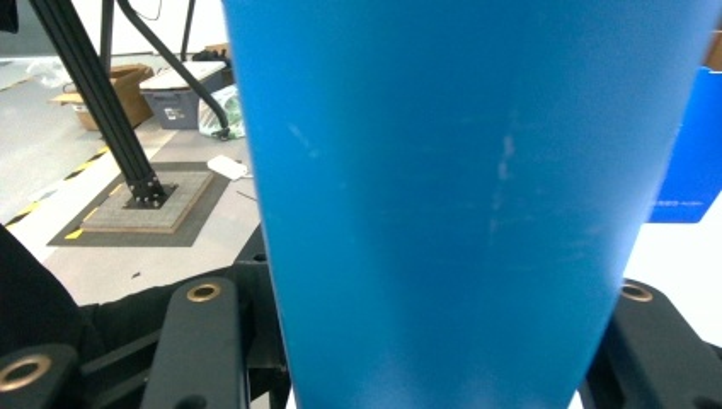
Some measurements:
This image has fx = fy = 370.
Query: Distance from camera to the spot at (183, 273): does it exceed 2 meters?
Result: No.
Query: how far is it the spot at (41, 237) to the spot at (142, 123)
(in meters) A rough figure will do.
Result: Roughly 1.1 meters.
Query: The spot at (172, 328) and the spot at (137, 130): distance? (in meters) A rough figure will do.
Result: I get 2.6 meters.
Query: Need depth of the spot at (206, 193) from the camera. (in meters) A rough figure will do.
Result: Roughly 1.7 meters from the viewpoint.
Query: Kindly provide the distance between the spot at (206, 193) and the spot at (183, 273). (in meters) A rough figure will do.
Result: About 0.5 meters, straight-line.
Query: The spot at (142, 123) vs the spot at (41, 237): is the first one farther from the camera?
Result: Yes.
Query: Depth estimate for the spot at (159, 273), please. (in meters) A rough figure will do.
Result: The depth is 1.3 meters.
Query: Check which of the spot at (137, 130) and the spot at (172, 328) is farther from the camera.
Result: The farther one is the spot at (137, 130).
